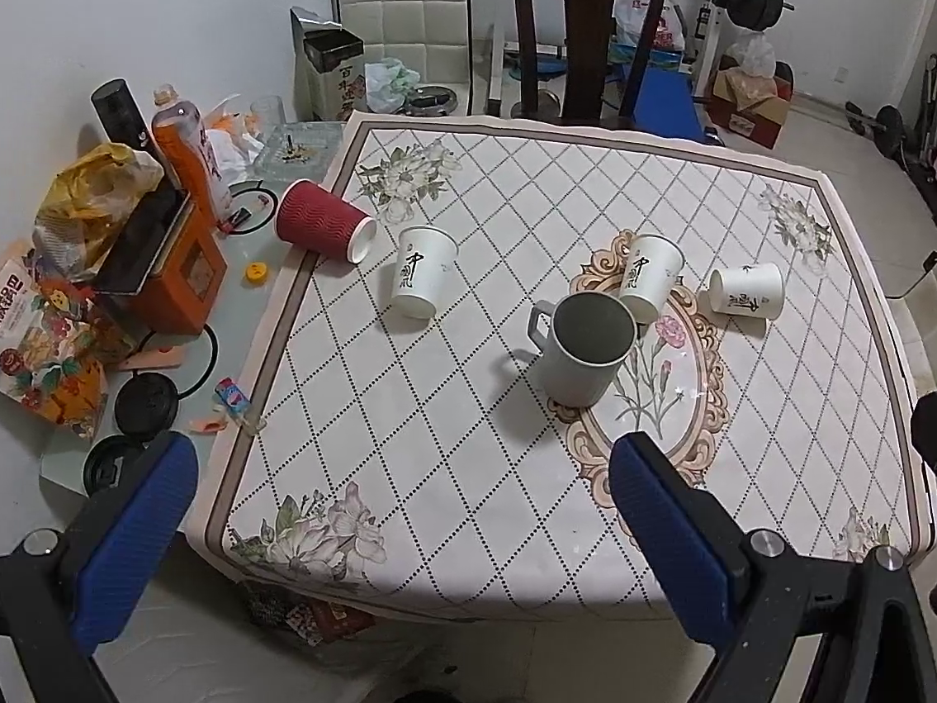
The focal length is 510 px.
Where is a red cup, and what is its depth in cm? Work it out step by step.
Location: (314, 220)
Endpoints: (280, 203), (372, 242)
Size in the image = sqrt((372 - 280)**2 + (242 - 203)**2) = 100 px
True size ~ 12.8 cm
Depth = focal length * true size / size in the image = 510 * 12.8 / 100 = 65.3 cm
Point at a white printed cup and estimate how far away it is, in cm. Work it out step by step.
Location: (425, 261)
Endpoints: (418, 317), (430, 226)
Size in the image = sqrt((430 - 418)**2 + (317 - 226)**2) = 92 px
True size ~ 10.6 cm
Depth = focal length * true size / size in the image = 510 * 10.6 / 92 = 58.8 cm
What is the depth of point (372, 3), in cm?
137.5
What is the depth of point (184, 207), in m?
0.575
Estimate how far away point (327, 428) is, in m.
0.521
